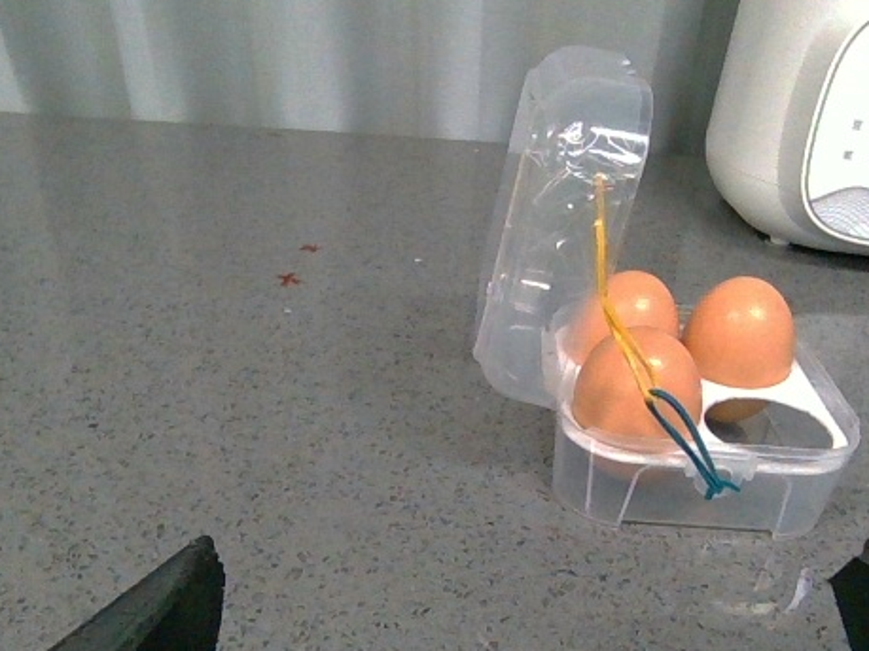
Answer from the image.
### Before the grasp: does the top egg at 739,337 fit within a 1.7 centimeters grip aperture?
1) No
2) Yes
1

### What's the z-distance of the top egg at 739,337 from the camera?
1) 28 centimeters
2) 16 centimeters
1

